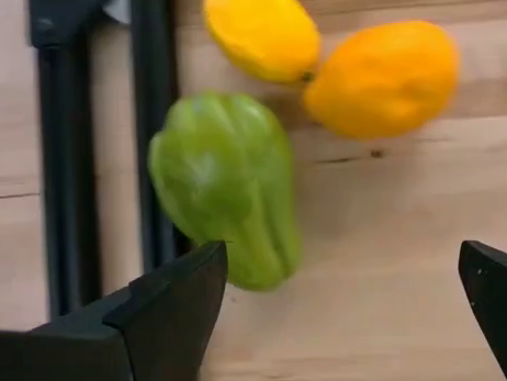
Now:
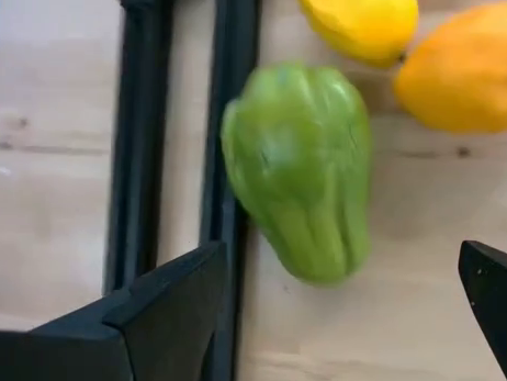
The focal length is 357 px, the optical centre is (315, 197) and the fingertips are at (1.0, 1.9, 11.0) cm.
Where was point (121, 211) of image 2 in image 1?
[59, 250]
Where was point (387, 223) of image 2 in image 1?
[316, 224]
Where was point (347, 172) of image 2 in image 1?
[270, 186]
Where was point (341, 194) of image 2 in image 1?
[268, 206]
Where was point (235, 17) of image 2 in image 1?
[150, 51]
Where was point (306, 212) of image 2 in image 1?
[237, 226]
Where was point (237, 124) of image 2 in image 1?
[163, 155]
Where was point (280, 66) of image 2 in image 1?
[197, 97]
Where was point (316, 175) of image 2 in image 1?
[242, 192]
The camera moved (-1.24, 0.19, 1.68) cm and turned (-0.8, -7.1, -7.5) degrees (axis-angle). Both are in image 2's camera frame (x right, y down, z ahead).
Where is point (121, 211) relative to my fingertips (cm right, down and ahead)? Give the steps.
Same point in image 1: (59, 250)
Lens distortion: small
Without the rotation = (59, 250) rotated by (0.8, 7.1, 7.5) degrees = (117, 213)
Shift in x = 117 - 121 = -4 px, too small to triangulate
Depth by eye ≈ 19.5 cm
Right of the camera = (x - centre x) × depth / focal length = (121 - 315) × 19.5 / 357 = -10.6 cm
Down from the camera = (y - centre y) × depth / focal length = (211 - 197) × 19.5 / 357 = 0.8 cm
Offset = (right, down, depth) - fingertips = (-10.6, 0.8, 19.5) - (1.0, 1.9, 11.0) = (-11.6, -1.1, 8.5) cm
Is that point where the fingertips would close? no
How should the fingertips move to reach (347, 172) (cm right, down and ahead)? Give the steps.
Same point in image 1: (270, 186)
Lens distortion: small
Without the rotation = (270, 186) rotated by (0.8, 7.1, 7.5) degrees = (316, 178)
Shift in x = 316 - 347 = -31 px
Pixels from centre = 316 - 315 = 1 px
Depth = (focal length × move right - pixels from centre × move ahead) / shift = (357 × (-1.24) - 1 × 1.68) / (-31) = (-442.68 - 1.68) / (-31) = -444.36 / (-31) = 14.3 cm
Right of the camera = (x - centre x) × depth / focal length = (347 - 315) × 14.3 / 357 = 1.3 cm
Down from the camera = (y - centre y) × depth / focal length = (172 - 197) × 14.3 / 357 = -1.0 cm
Offset = (right, down, depth) - fingertips = (1.3, -1.0, 14.3) - (1.0, 1.9, 11.0) = (0.3, -2.9, 3.3) cm
Is that point where the fingertips would close? no
